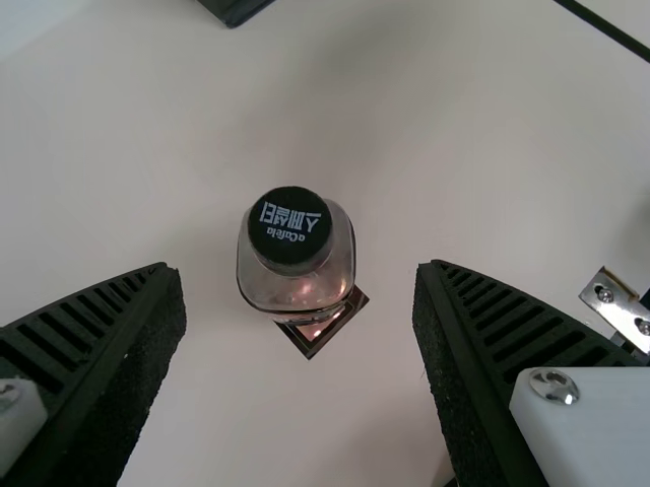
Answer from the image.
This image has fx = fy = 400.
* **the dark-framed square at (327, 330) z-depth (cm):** 32.7
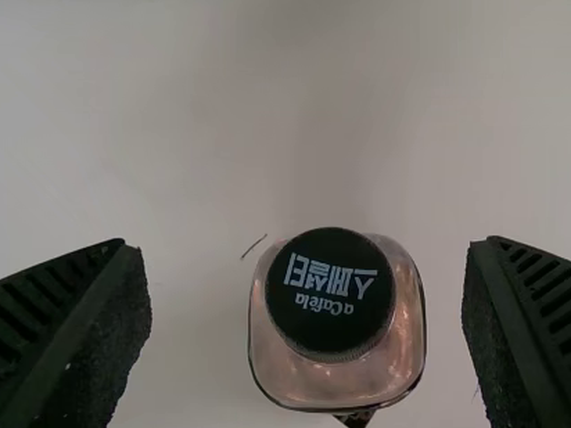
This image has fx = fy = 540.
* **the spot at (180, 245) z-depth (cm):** 34.8
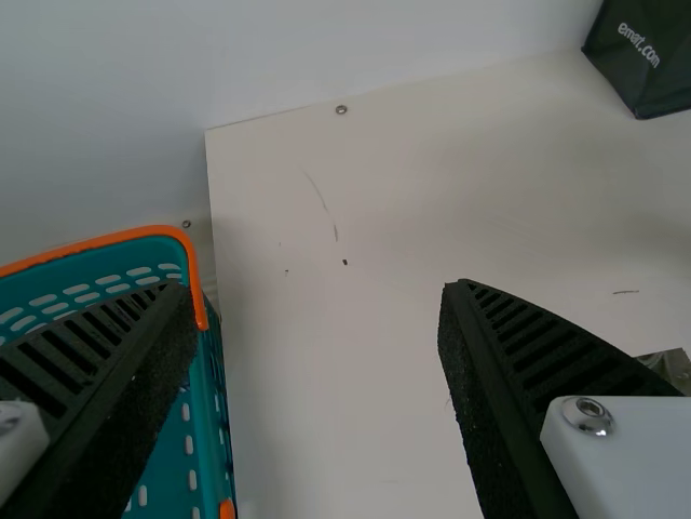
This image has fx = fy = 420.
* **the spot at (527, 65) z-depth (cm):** 51.9
